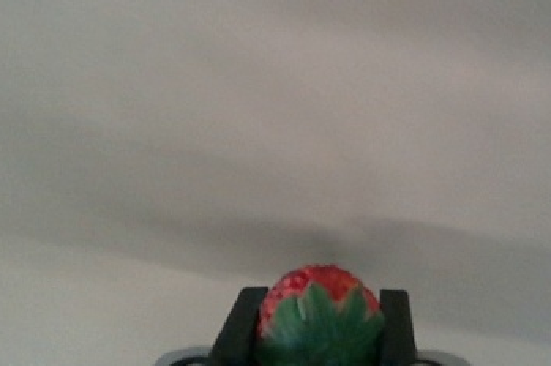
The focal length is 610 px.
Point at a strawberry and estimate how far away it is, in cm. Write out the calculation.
Position in the image: (319, 314)
Edge pixels: (256, 343), (378, 343)
Size in the image = 378 - 256 = 122 px
True size ≈ 2.7 cm
Distance = focal length * true size / size in the image = 610 * 2.7 / 122 = 13.5 cm
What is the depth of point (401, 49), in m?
0.153
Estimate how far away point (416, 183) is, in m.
0.170
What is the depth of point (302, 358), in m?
0.128
